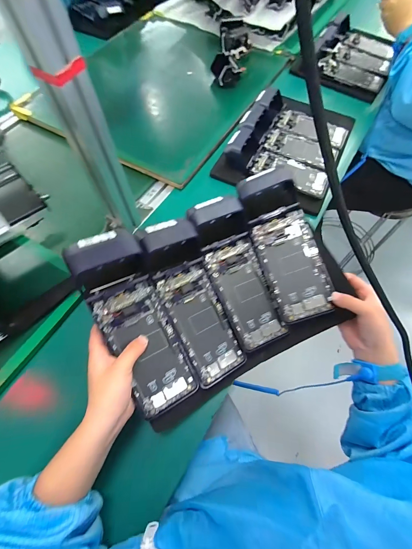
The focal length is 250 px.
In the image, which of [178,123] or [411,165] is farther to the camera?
[178,123]

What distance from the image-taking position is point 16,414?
39.8 cm

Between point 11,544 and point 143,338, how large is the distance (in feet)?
0.696

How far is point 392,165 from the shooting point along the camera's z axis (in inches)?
30.45

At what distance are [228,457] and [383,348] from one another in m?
0.337

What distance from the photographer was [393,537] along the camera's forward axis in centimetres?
14.3

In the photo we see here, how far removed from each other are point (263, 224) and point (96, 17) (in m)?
0.931

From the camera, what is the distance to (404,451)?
262 mm

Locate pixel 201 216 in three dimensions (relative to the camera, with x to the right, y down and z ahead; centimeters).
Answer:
(-0.5, -7.9, 36.0)

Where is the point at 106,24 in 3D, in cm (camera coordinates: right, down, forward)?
(-30.3, -75.7, 84.9)

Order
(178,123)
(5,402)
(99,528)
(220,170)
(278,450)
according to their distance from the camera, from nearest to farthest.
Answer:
(99,528) < (5,402) < (220,170) < (278,450) < (178,123)

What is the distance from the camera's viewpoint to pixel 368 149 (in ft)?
2.594

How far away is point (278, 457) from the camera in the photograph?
96.0 cm

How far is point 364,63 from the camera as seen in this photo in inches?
29.93

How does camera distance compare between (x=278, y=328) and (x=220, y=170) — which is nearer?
(x=278, y=328)

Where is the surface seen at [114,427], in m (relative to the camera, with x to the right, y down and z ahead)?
(-0.101, 0.172, 0.267)

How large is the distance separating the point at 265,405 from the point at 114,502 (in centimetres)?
87.6

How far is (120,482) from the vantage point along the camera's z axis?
0.303 metres

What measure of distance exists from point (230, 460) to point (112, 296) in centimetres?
38.0

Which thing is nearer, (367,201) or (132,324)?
(132,324)

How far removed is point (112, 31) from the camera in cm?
87.3

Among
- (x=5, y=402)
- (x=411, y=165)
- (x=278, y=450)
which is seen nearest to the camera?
(x=5, y=402)

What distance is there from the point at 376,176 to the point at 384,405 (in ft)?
3.179
